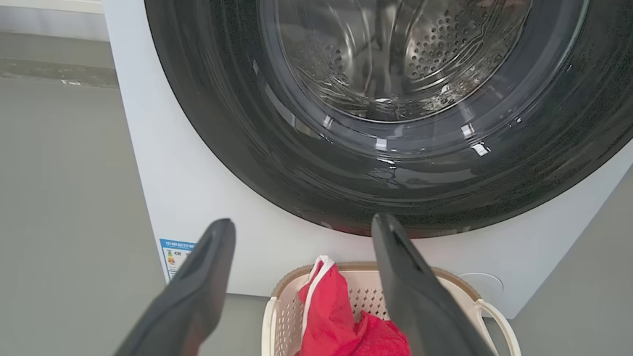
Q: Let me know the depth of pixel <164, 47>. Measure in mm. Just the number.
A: 290
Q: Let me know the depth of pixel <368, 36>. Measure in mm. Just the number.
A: 334
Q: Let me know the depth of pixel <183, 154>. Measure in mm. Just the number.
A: 388
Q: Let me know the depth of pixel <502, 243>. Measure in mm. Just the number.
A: 470
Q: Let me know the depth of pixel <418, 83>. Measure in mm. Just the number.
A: 361
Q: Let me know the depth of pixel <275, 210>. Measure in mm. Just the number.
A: 438
